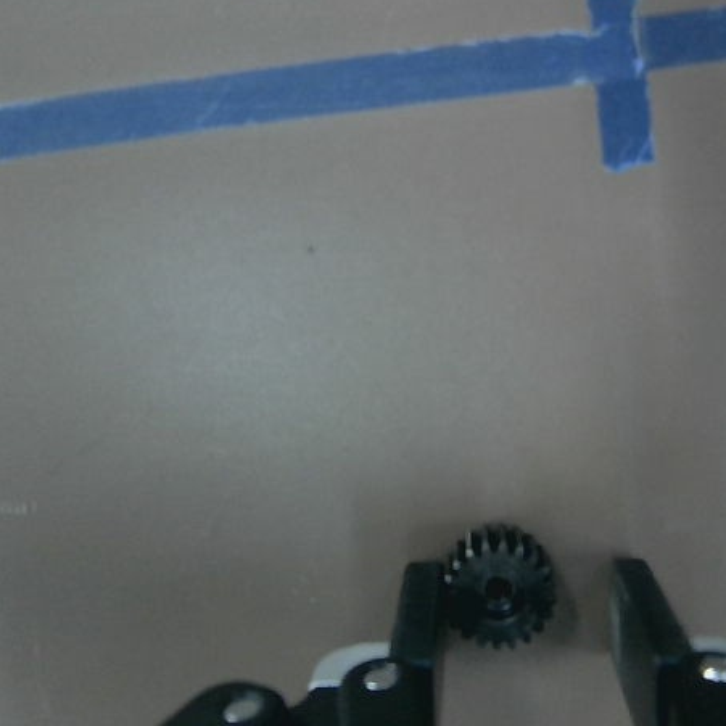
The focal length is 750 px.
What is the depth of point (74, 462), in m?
0.150
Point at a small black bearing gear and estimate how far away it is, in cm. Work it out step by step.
Location: (499, 580)
Endpoints: (495, 524), (504, 645)
Size in pixels = sqrt((504 - 495)^2 + (645 - 524)^2) = 121 px
Actual size: about 2.4 cm
Distance = focal length * actual size / size in pixels = 750 * 2.4 / 121 = 14.9 cm
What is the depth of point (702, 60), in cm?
14.1
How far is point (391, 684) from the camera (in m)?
0.111
